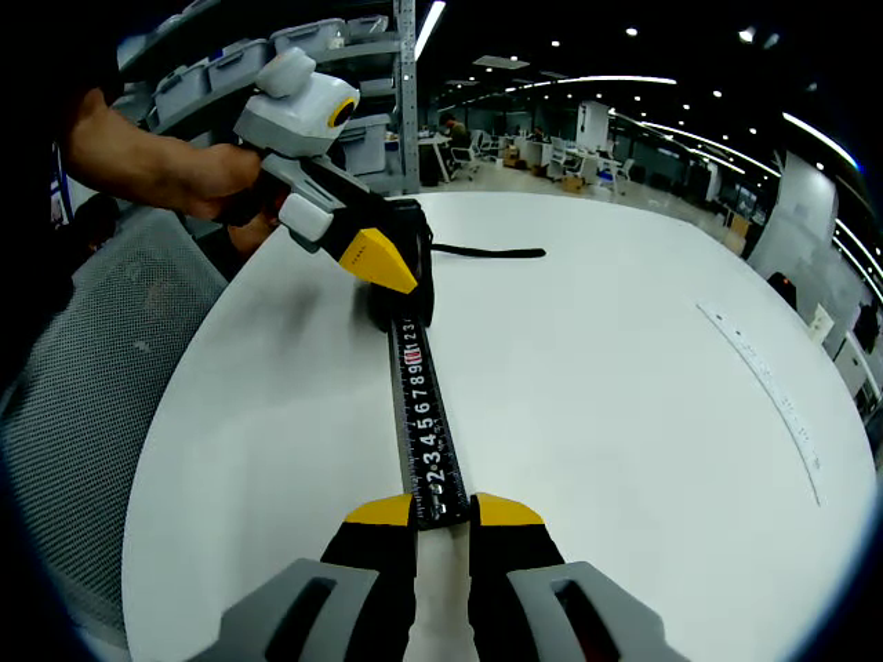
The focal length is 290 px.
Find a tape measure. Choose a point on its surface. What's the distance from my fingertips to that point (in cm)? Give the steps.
Where the fingertips would meet: at (454, 485), depth ≈ 12.5 cm
Tape measure: at (428, 451), depth ≈ 12.8 cm
Forward = object depth - fingertip depth = 12.8 - 12.5 = 0.3 cm
Right of the fingertips ≈ -1.2 cm
Down from the fingertips ≈ -1.7 cm
Total distance = √(forward² + right² + down²) = √(0.3² + (-1.2)² + (-1.7)²) = 2.1 cm
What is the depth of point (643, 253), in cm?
36.4
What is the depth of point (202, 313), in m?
0.27
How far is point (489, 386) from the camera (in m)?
0.18
